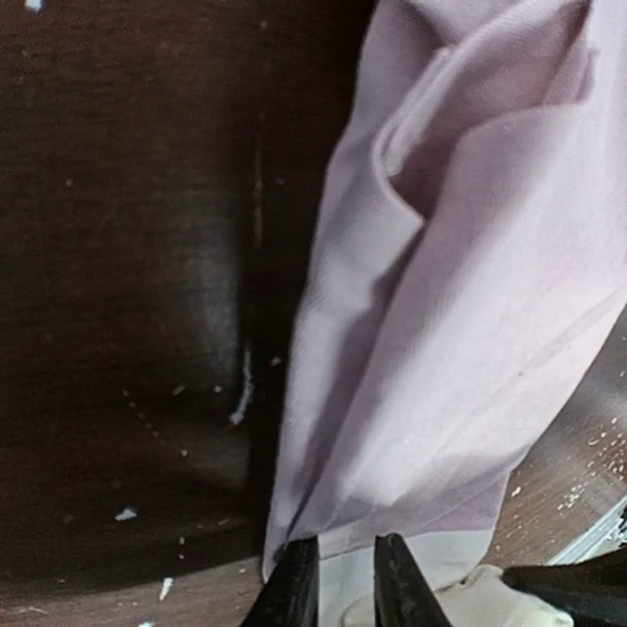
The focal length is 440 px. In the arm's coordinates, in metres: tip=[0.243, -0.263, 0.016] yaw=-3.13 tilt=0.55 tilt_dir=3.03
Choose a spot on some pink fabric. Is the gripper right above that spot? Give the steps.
Pink fabric: at (491, 203)
Spot straight below the gripper: (339, 540)
Offset right in the image ≈ 0.027 m
Offset up in the image ≈ 0.076 m
Image right, in the arm's axes = (cos(yaw), sin(yaw)) = (cos(-3.13), sin(-3.13)) = (-1.000, -0.012)
Image up, in the arm's axes = (-sin(yaw), cos(yaw)) = (0.012, -1.000)
Move = offset right × image right + offset up × image up = 0.027 × (-1.000, -0.012) + 0.076 × (0.012, -1.000) = (-0.026, -0.076) m
Target = tip + move = (0.243, -0.263) + (-0.026, -0.076) = (0.217, -0.339) m
Length of the move = √((-0.026)² + (-0.076)²) = 0.080 m
Lined up (within 0.02 m)? 0.080 ≥ 0.02, so no
